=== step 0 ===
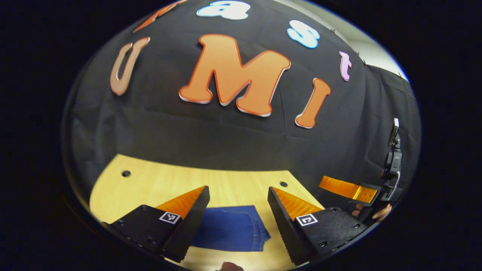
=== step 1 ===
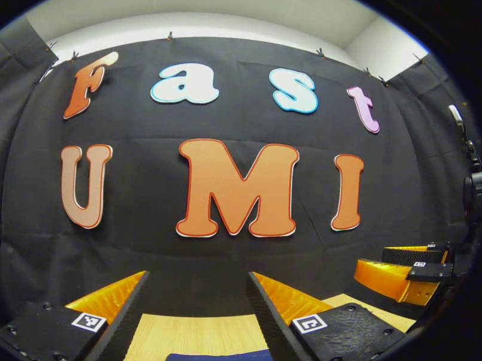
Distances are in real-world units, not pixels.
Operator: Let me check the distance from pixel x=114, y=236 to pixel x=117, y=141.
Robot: About 36.1 cm.
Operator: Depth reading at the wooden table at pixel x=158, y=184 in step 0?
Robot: About 42.3 cm.
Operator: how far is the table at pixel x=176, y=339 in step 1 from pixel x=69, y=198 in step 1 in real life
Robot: About 68.2 cm.
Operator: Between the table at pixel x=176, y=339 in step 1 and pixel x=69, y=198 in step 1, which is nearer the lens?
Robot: The table at pixel x=176, y=339 in step 1.
